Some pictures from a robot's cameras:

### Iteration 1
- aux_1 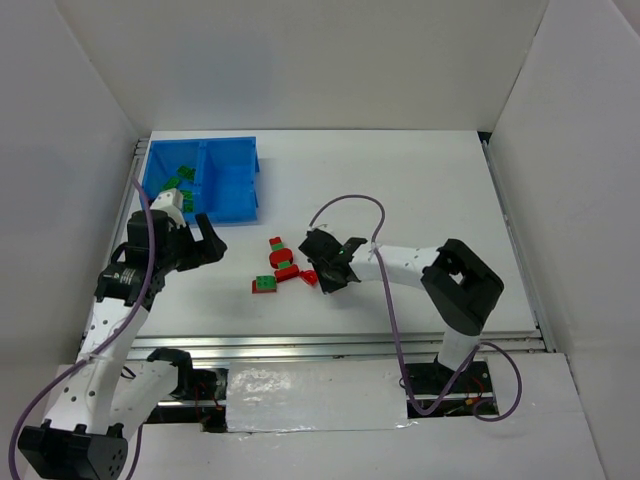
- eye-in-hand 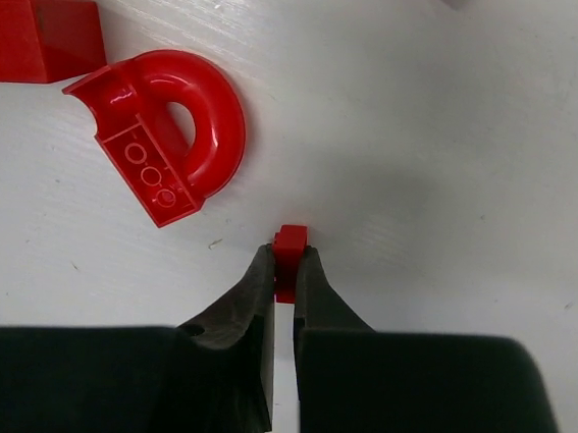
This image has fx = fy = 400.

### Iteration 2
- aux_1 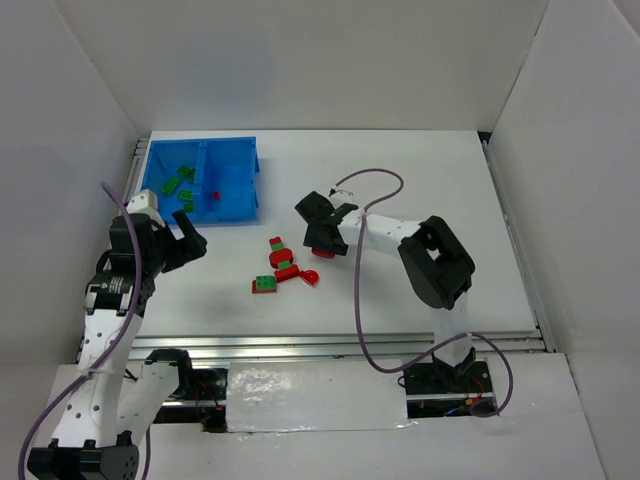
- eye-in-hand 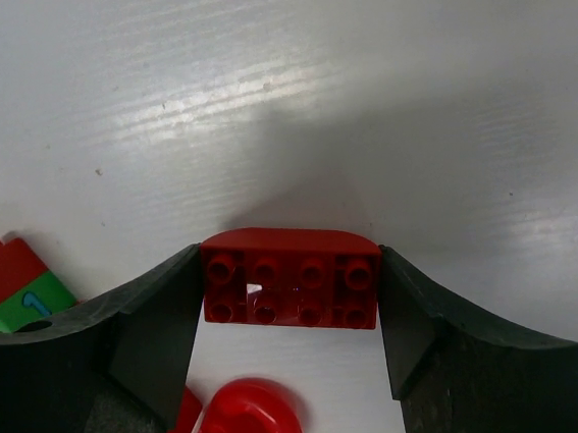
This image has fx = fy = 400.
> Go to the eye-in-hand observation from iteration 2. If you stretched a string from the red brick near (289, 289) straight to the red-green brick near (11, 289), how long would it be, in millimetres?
114
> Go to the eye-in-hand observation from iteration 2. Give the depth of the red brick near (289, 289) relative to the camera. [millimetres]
139
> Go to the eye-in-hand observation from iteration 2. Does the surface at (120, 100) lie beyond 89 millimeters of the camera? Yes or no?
yes
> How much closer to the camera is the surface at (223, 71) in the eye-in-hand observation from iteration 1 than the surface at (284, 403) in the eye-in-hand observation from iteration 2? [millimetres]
58
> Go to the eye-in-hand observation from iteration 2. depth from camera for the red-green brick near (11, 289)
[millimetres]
165
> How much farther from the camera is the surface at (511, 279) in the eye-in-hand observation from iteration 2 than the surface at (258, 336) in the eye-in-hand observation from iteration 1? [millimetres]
81
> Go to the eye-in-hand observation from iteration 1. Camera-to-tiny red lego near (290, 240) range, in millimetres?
139
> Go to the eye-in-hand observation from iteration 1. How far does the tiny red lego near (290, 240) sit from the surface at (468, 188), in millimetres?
65
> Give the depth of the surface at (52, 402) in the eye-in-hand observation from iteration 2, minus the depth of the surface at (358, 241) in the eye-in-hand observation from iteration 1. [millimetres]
-87
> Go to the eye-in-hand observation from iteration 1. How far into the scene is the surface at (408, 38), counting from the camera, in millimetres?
116
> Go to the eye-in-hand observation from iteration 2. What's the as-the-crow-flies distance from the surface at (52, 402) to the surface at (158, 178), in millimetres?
106
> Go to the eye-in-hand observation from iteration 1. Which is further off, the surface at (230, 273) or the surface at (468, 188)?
surface at (230, 273)
